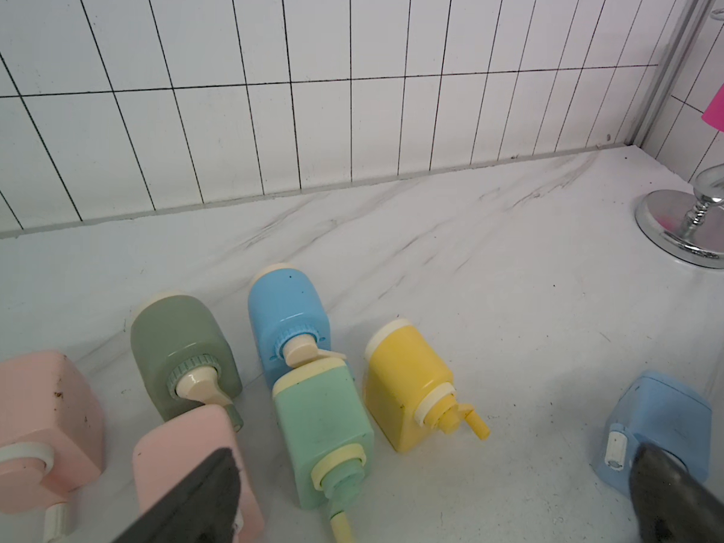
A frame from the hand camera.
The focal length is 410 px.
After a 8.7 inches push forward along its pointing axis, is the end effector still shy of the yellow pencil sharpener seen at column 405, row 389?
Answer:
No.
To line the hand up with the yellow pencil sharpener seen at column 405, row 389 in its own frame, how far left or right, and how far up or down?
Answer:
0.3 inches left / 5.3 inches down.
